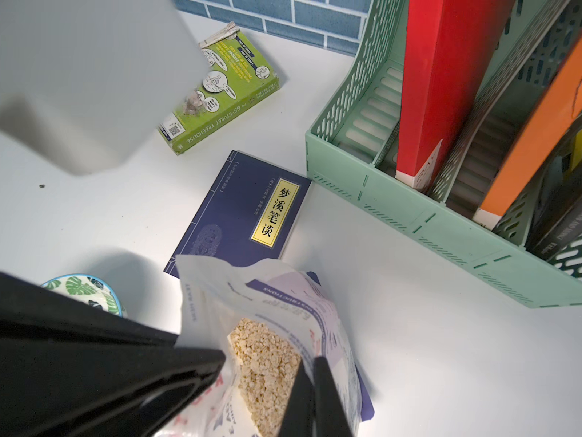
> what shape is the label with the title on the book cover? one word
Rectangular
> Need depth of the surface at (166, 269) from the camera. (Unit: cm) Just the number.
33.1
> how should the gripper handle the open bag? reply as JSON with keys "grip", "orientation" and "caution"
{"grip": "gentle pinch on the bag film near the opening", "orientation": "keep the opening facing up", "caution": "it's open, so tilting it could spill the contents"}
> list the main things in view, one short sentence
There's a dark blue book, an open bag of oat-like flakes, a green box, part of a leaf-patterned bowl, and a mint rack holding red and orange items.
